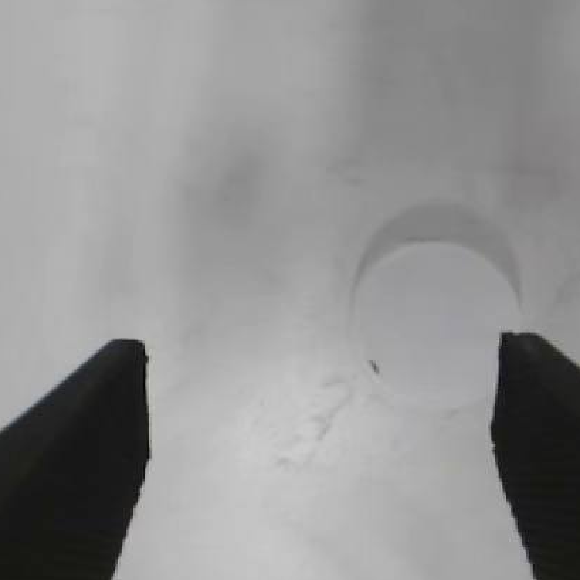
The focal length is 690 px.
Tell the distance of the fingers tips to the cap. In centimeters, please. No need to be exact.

about 4 cm

